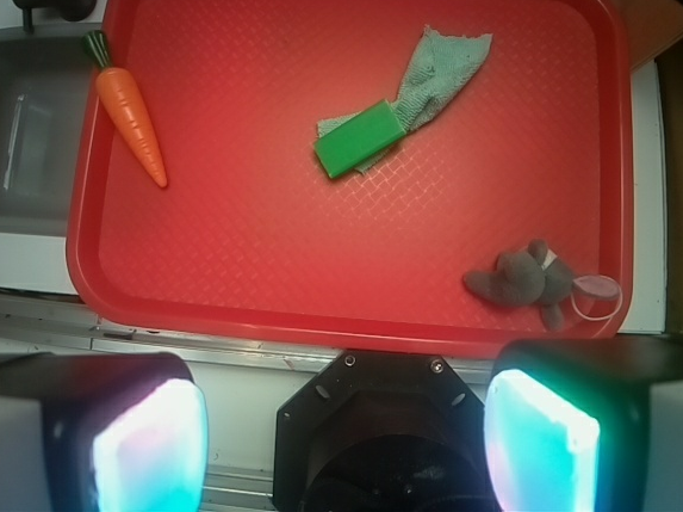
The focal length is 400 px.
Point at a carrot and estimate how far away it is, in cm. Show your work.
Position in the image: (119, 94)
Edges: (110, 117), (143, 101)
Size in pixels = √((143 - 110)² + (117 - 101)²) = 37 px
Real size ≈ 2.9 cm
Distance = focal length · real size / size in pixels = 400 · 2.9 / 37 = 31.4 cm
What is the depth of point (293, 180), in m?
0.315
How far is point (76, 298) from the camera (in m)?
0.311
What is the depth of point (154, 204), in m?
0.313
